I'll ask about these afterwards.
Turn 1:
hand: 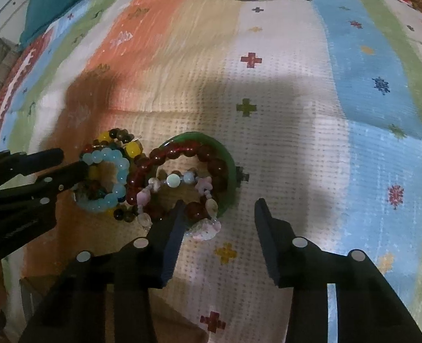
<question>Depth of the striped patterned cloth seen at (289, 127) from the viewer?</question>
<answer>0.141m</answer>
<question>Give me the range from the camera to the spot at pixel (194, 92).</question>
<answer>0.167m</answer>
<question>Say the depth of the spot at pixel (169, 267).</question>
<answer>0.075m</answer>
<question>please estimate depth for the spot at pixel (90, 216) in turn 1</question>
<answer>0.155m</answer>
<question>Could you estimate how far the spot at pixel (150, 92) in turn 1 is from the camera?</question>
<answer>0.177m</answer>
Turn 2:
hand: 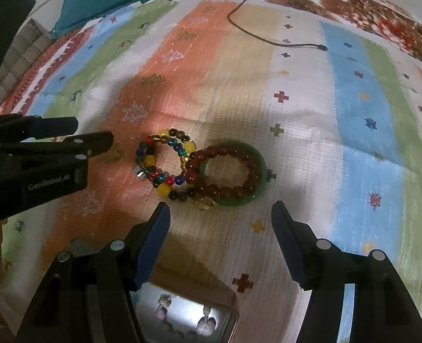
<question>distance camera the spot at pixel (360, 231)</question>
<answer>0.166m</answer>
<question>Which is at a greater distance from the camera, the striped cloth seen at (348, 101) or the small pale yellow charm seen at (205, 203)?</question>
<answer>the striped cloth</answer>
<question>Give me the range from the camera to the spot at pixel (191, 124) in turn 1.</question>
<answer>0.160m</answer>
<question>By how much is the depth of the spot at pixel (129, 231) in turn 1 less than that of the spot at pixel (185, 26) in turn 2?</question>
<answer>0.185m</answer>
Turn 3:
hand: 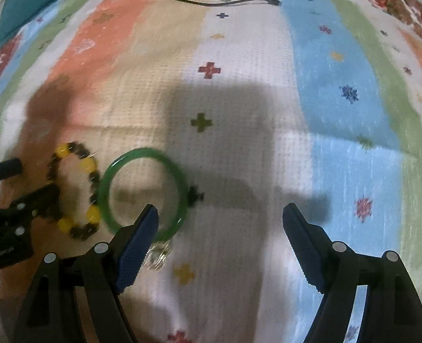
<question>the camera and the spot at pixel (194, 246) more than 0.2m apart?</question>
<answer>nope</answer>
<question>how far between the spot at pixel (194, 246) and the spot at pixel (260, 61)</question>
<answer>0.172m</answer>
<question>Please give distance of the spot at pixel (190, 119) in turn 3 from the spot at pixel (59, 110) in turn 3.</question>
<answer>0.152m</answer>
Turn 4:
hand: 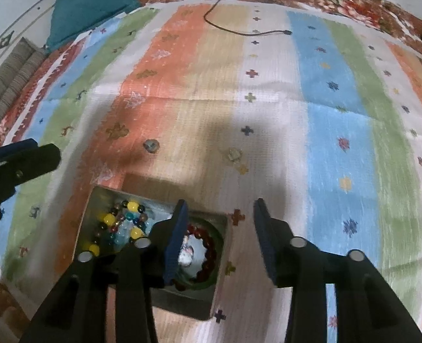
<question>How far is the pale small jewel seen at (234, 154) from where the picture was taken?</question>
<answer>0.245m</answer>
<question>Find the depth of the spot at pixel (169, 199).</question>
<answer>0.230m</answer>
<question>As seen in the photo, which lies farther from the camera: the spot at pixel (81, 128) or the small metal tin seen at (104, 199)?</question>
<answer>the spot at pixel (81, 128)</answer>
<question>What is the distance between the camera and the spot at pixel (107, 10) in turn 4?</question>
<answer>0.468m</answer>
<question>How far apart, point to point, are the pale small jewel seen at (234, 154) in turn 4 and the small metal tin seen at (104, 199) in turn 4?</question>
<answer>0.161m</answer>
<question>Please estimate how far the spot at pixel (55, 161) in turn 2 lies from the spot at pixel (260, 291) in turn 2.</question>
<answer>0.188m</answer>
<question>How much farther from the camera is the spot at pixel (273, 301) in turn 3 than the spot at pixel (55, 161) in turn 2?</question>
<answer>0.033m</answer>
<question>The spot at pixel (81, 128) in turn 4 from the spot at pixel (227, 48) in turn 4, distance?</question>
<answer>0.307m</answer>
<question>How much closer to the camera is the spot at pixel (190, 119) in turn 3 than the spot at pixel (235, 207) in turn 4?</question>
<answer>0.067m</answer>
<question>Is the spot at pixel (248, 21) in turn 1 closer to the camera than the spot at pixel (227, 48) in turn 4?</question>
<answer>yep</answer>
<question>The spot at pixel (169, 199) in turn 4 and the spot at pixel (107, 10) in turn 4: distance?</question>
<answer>0.725m</answer>
